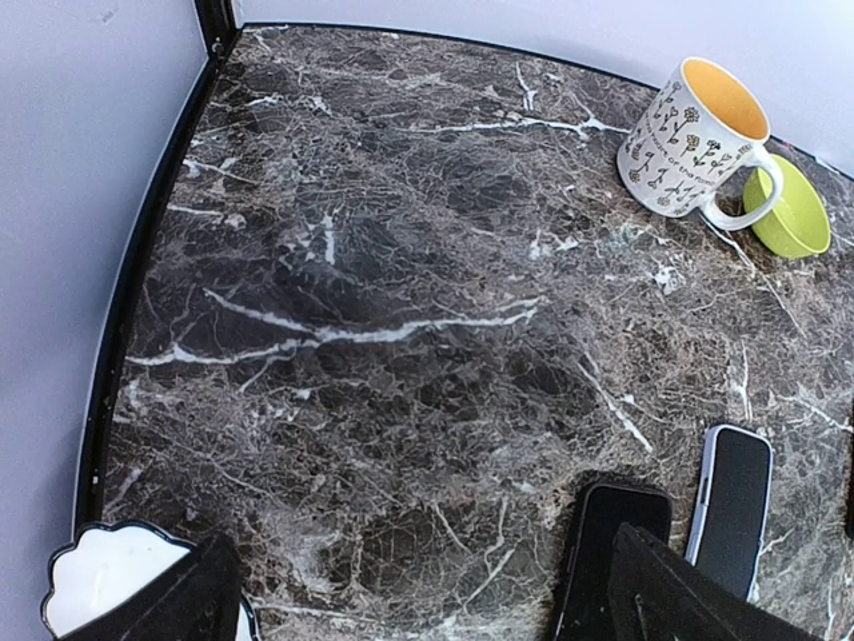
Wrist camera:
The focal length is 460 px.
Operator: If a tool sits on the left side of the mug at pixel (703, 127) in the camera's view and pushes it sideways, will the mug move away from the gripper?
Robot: yes
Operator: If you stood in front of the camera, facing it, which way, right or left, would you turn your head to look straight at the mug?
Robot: left
